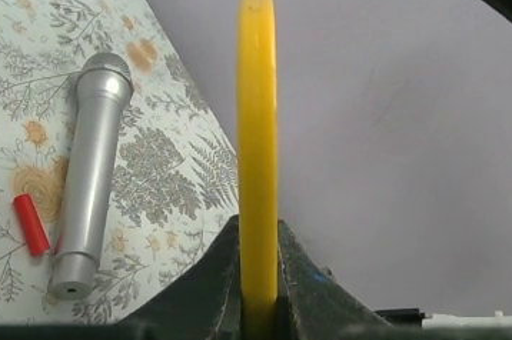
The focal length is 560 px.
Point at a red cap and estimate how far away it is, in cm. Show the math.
Position in the image: (30, 223)
Edges: (19, 194), (41, 254)
Apparent size = √((41 − 19)² + (254 − 194)²) = 64 px
True size ≈ 4.4 cm
Depth = focal length × true size / apparent size = 560 × 4.4 / 64 = 38.5 cm
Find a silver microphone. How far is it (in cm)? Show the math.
Position in the image: (92, 170)
Edges: (68, 173), (112, 179)
Apparent size = √((112 − 68)² + (179 − 173)²) = 44 px
True size ≈ 3.1 cm
Depth = focal length × true size / apparent size = 560 × 3.1 / 44 = 39.5 cm
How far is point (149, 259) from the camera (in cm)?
46.9
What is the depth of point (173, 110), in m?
0.65
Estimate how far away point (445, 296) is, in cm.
75.1
